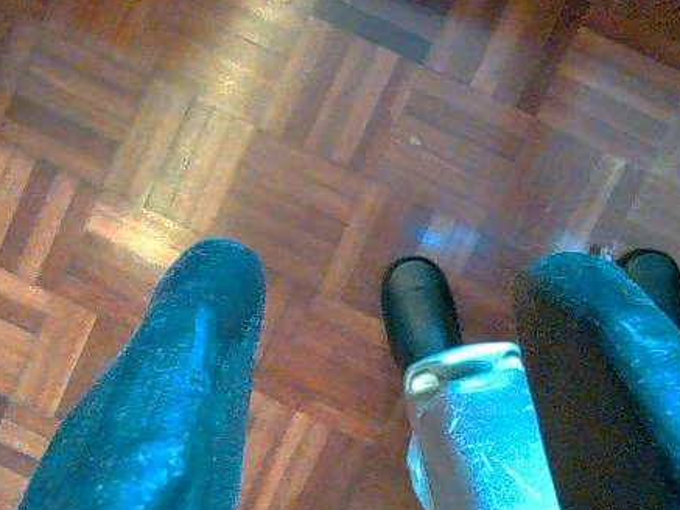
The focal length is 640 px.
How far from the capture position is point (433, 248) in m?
0.659

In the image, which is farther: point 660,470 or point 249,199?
point 249,199

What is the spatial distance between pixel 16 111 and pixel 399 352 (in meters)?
0.477

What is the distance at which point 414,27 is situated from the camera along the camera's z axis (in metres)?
0.643

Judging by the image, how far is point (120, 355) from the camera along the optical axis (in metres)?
0.069

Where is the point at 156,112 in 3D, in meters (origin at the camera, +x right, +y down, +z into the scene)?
(-0.194, -0.150, 0.662)

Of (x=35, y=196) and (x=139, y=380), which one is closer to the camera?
(x=139, y=380)

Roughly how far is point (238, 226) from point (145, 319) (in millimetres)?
597

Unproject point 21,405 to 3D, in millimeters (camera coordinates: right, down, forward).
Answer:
(-353, 165, 701)

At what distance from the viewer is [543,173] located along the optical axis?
2.127 ft

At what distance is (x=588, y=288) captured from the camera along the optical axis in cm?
8.4

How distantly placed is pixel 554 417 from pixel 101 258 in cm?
65.5

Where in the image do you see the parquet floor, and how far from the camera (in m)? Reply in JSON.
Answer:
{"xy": [154, 103], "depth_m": 0.662}

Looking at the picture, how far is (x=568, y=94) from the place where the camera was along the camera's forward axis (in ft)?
2.103

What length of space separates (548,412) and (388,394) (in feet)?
1.947

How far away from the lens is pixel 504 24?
25.13 inches

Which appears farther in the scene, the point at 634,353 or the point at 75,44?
the point at 75,44

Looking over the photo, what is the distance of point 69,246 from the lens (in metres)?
0.681
